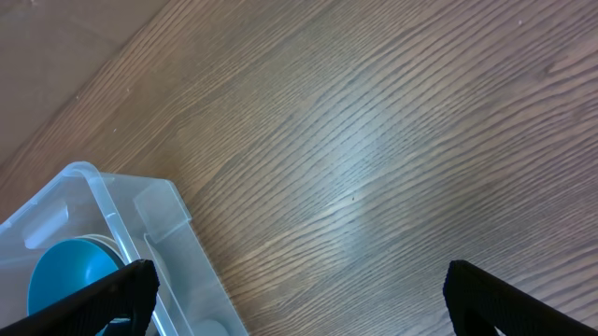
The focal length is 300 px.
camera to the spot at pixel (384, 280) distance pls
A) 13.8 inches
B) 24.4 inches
A)

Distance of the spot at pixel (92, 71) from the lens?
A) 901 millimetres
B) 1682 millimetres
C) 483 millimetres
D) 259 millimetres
C)

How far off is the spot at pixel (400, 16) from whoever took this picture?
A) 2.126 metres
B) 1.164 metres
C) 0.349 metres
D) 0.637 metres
C)

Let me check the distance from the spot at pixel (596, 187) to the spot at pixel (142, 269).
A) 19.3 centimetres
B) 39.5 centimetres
B)

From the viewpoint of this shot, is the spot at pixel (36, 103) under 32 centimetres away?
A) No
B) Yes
A)

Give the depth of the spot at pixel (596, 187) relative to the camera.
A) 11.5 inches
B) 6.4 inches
A)

